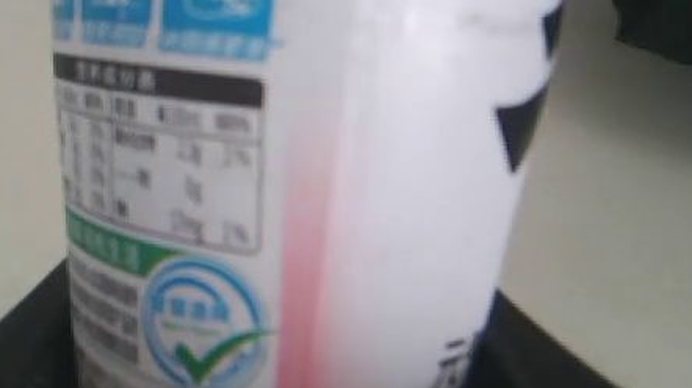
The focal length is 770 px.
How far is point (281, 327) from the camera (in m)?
0.077
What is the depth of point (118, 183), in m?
0.081
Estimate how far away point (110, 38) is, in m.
0.079
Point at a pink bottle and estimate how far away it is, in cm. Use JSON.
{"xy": [293, 125], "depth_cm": 7.3}
